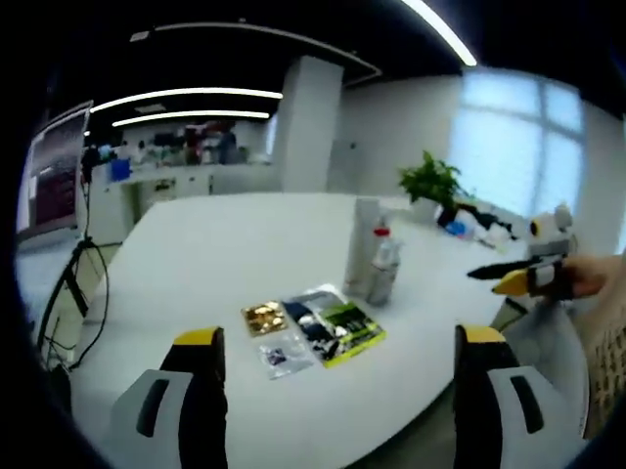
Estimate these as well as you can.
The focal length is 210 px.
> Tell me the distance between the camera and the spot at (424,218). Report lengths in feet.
about 3.4 feet
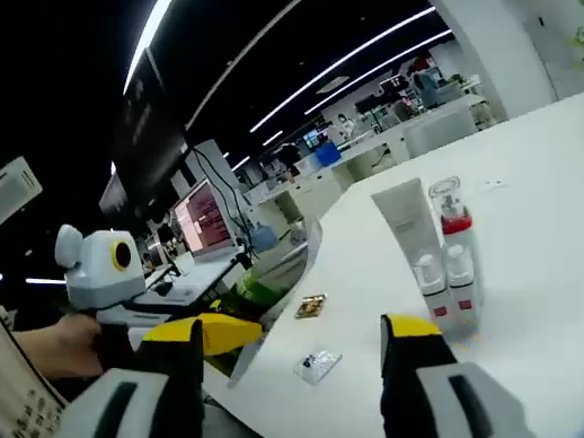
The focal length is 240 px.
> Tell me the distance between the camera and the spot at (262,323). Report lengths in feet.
about 0.5 feet
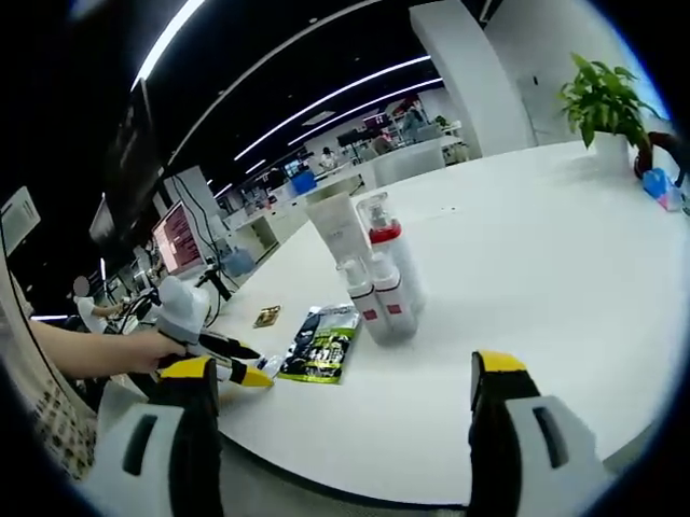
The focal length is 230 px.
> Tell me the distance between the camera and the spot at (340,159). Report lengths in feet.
about 17.0 feet
